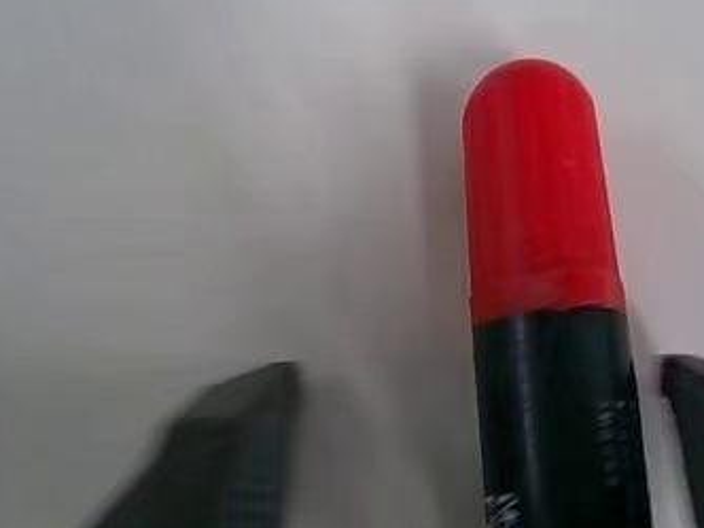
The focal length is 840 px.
- estimated 3D distance, the red-capped black marker at (x=558, y=444) to the surface at (x=416, y=58): 2.3 inches
- the red-capped black marker at (x=558, y=444) observed depth: 3.4 inches
- distant one of the surface at (x=571, y=476), the surface at (x=700, y=162): The surface at (x=700, y=162)
- the surface at (x=431, y=433) distance from lens: 4.0 inches
- the surface at (x=416, y=58) observed depth: 4.6 inches
- camera range to the surface at (x=420, y=221): 4.3 inches
- spatial distance the surface at (x=420, y=221) to the surface at (x=431, y=433): 1.1 inches
- camera depth of the surface at (x=666, y=518): 3.9 inches
